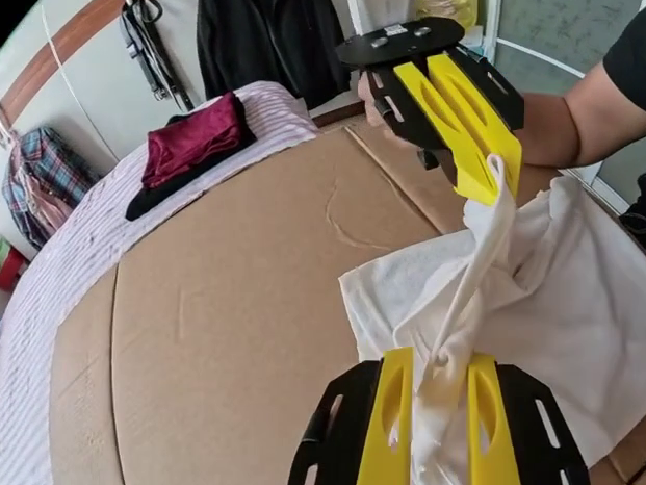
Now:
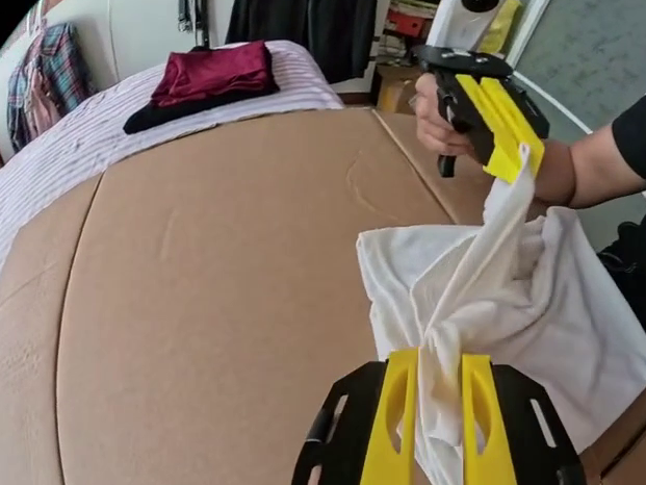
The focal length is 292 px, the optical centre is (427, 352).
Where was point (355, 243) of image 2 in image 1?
[339, 286]
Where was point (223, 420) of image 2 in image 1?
[252, 476]
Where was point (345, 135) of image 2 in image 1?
[320, 168]
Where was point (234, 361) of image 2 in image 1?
[253, 424]
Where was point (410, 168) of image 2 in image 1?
[388, 182]
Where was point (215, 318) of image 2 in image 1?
[232, 387]
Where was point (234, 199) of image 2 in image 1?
[229, 267]
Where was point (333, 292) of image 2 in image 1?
[326, 343]
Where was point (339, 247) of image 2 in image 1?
[326, 293]
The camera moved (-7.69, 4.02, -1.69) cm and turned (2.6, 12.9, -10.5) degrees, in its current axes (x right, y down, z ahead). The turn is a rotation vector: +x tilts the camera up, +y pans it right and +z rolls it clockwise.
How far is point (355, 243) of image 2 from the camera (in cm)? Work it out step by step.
Same point in image 1: (339, 286)
Lens distortion: too large to triangulate
Depth: about 33.3 cm
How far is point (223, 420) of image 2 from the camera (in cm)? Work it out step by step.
Same point in image 1: (252, 476)
Lens distortion: too large to triangulate
Depth: about 22.7 cm
